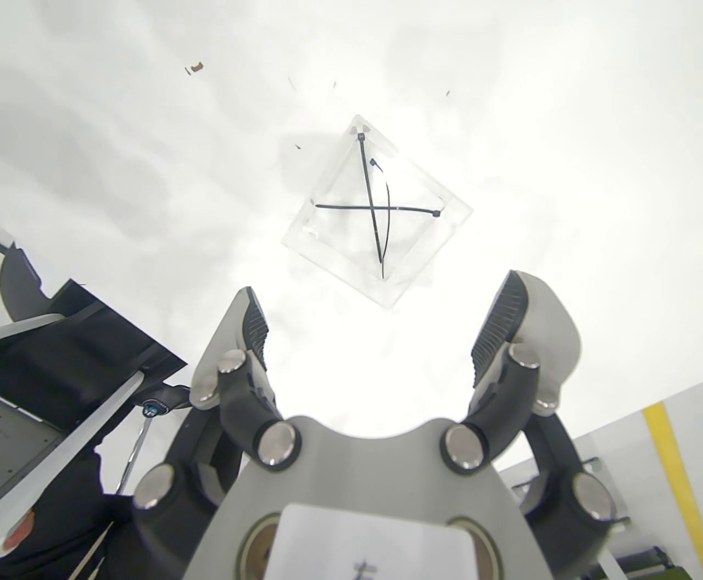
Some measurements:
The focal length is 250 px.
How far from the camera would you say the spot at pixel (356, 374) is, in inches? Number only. 10.4
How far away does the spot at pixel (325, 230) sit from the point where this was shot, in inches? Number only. 8.0
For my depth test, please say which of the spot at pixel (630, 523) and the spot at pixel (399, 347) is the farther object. spot at pixel (630, 523)
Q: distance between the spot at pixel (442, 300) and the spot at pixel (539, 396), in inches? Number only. 6.4
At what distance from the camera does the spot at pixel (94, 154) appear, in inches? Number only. 7.1
